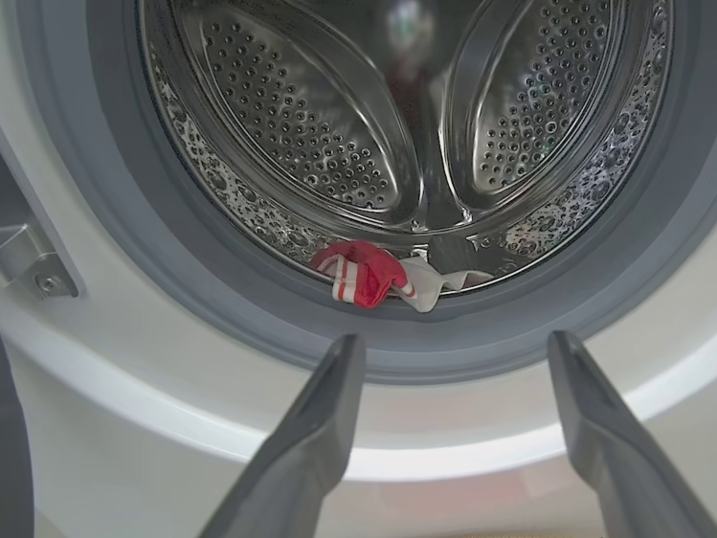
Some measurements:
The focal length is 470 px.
> Work out which of point (x=143, y=516) and the perforated steel drum located at (x=296, y=120) is closer to the camera.
point (x=143, y=516)
> Estimate depth: point (x=137, y=300). (Unit: inches) No need to be exact. Number only.
11
> Can you tell how far point (x=514, y=521) is from the camera, in inches? No need to be exact. Number only.
14
> Which is nearer to the camera, would you say: point (x=445, y=306) or point (x=423, y=45)?
point (x=445, y=306)
> What's the camera's distance to point (x=158, y=494), in inches? No need to be exact. Number only.
13
> How far off is point (x=434, y=368) from whoever took this picture, in inches? No need to be exact. Number only.
11
> Estimate, in the real 3D scene, the distance from point (x=423, y=45) to the perforated steel drum located at (x=296, y=120). (Unit: inches) No need to be exact. Number only.
6
